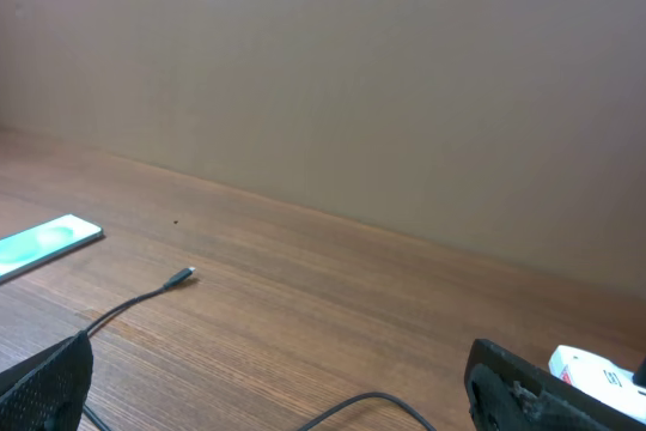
For alignment with the phone at column 2, row 259, the direction of travel is left.
The remaining forward travel before the fingers are even with the phone at column 2, row 259 is 28.4 centimetres.
